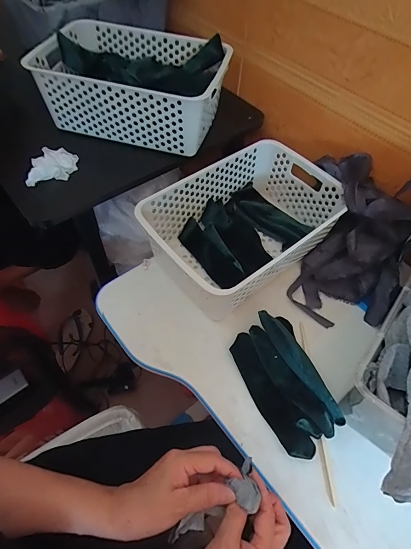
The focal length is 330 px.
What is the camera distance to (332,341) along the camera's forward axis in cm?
50.7

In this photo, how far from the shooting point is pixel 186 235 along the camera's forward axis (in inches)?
23.60

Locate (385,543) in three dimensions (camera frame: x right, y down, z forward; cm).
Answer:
(20.3, 30.3, 37.4)

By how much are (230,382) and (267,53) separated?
0.63 m

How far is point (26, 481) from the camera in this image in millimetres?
329

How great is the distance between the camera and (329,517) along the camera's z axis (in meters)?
0.38

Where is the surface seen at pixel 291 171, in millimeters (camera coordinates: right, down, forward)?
(161, -193, 625)

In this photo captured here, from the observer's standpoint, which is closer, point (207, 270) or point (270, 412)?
point (270, 412)

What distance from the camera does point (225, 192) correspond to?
24.95 inches

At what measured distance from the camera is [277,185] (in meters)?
0.66

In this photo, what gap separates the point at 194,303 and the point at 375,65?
17.99 inches

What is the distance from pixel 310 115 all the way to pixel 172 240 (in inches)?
14.44

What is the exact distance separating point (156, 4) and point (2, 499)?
0.97 meters

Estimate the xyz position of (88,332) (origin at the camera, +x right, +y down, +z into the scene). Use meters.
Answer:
(-0.414, 0.204, 1.176)

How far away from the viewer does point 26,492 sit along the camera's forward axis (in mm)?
324

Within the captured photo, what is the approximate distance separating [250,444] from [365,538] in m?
0.15

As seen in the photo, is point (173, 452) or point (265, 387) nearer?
point (173, 452)

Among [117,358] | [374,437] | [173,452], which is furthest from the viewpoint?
[117,358]

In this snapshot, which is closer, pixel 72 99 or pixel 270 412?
pixel 270 412

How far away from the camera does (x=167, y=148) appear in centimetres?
59.3

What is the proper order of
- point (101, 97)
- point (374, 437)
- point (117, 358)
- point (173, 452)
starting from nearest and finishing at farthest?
point (173, 452)
point (374, 437)
point (101, 97)
point (117, 358)

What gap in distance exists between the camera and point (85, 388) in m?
1.08

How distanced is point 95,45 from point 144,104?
0.32 meters
